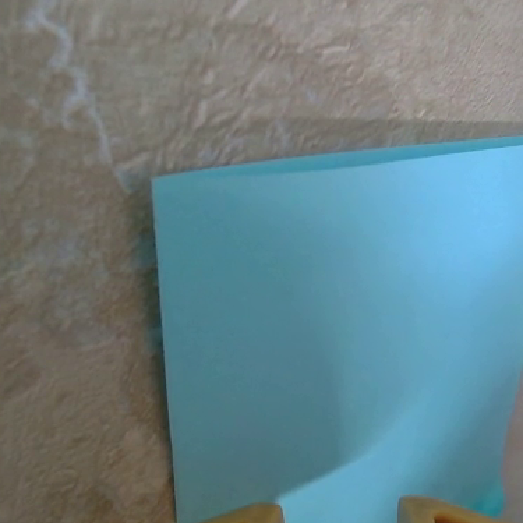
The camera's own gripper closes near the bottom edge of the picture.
Input: What two moves in the plane normal to the approach direction would put the TCP in line with the paper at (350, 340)? Report lengths in mm.
Output: right: 3 / up: 29
Input: What's the depth of the paper in this frame? Report lengths in mm.
Output: 93
